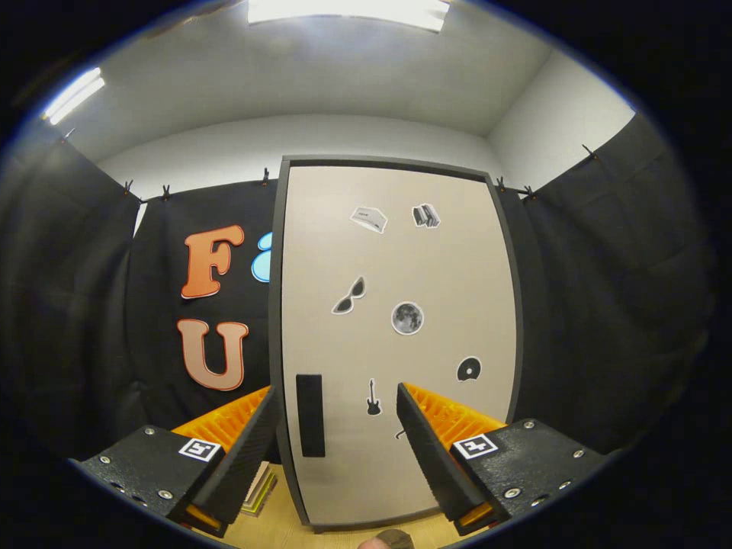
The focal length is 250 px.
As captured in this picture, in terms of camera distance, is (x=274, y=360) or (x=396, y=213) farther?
(x=396, y=213)

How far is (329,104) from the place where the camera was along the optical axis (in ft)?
4.77

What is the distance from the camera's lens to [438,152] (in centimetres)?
156.2

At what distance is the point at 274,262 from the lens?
0.32 meters

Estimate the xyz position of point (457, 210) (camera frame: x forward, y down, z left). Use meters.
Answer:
(0.378, -0.119, -0.150)

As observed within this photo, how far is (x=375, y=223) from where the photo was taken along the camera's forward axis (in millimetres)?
348

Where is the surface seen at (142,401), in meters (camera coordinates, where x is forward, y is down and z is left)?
(0.582, 0.611, 0.918)

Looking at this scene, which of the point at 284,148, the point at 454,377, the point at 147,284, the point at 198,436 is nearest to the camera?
the point at 198,436

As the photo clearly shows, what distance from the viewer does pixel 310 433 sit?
0.815 feet

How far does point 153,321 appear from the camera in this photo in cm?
71.9

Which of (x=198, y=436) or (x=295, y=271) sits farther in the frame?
(x=295, y=271)

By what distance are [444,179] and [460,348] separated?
0.31 meters

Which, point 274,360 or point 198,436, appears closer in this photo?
point 198,436

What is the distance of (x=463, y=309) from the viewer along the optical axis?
33.8 cm

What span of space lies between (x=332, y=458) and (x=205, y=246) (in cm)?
91.9

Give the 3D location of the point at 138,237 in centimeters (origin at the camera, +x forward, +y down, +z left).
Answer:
(81.2, -22.4, 107.2)

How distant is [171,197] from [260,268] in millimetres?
748

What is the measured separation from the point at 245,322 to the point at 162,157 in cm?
180.6

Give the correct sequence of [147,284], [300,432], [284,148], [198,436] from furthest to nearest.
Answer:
[284,148]
[147,284]
[300,432]
[198,436]

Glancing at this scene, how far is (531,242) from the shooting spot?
96.9cm

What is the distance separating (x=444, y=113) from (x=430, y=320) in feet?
6.71

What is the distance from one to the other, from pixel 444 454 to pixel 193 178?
183.1 centimetres

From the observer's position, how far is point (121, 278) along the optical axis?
2.314ft
